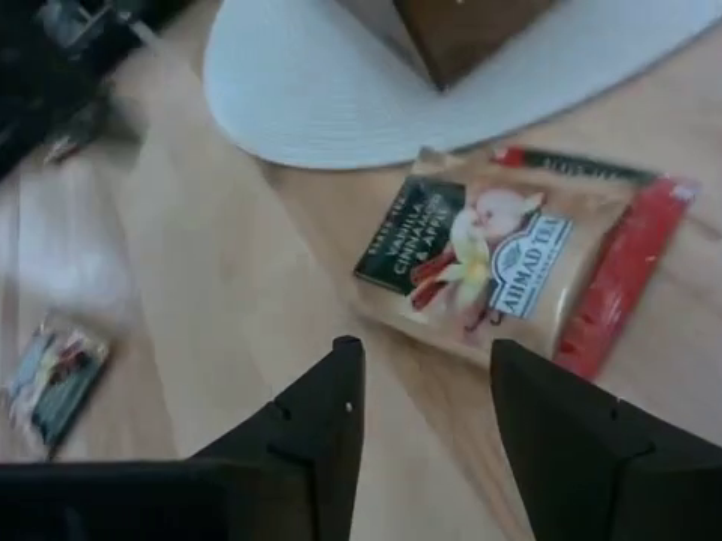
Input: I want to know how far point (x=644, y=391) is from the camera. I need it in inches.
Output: ~4.6 in
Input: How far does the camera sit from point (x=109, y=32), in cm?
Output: ~42.2 cm
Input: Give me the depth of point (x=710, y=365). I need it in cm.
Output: ~11.3 cm
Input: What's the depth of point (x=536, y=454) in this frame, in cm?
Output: ~8.1 cm
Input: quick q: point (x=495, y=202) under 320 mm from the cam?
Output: yes
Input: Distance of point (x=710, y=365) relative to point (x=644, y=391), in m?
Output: ~0.016 m
